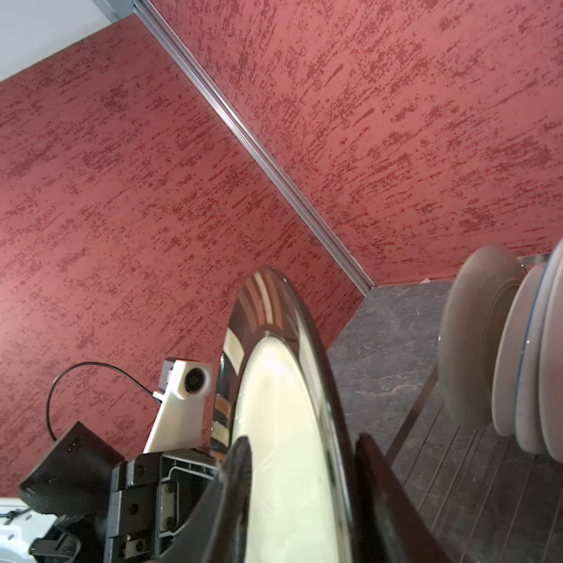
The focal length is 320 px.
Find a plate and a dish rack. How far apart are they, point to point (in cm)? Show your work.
Plate: at (490, 276), depth: about 33.4 cm
Dish rack: at (505, 505), depth: about 34.6 cm
Gap across the image: about 23.6 cm
Depth gap = 34.6 - 33.4 = 1.2 cm
Distance = sqrt(gap across the image^2 + depth gap^2) = sqrt(23.6^2 + 1.2^2) = 23.6 cm
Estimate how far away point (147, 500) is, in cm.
24.3
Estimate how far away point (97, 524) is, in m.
0.28
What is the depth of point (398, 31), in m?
0.46
